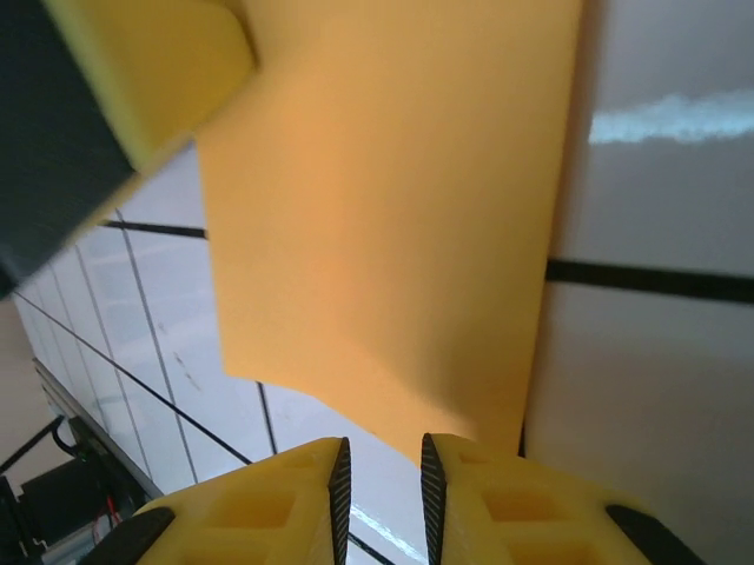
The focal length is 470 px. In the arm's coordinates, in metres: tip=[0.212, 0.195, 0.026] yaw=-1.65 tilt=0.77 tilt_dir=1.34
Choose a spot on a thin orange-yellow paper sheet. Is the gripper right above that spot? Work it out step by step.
Thin orange-yellow paper sheet: at (381, 170)
Going straight down, the gripper lands at: (443, 416)
Gap right in the picture ≈ -0.016 m
Gap up in the picture ≈ 0.054 m
Picture right, in the arm's axes = (cos(yaw), sin(yaw)) = (cos(-1.65), sin(-1.65)) = (-0.079, -0.997)
Picture up, in the arm's axes = (-sin(yaw), cos(yaw)) = (0.997, -0.079)
Move = gap right × picture right + gap up × picture up = -0.016 × (-0.079, -0.997) + 0.054 × (0.997, -0.079) = (0.055, 0.012) m
Target = tip + move = (0.212, 0.195) + (0.055, 0.012) = (0.267, 0.207) m
Distance to move = √(0.055² + 0.012²) = 0.056 m
Lined up (within 0.02 m)? 0.056 ≥ 0.02, so no
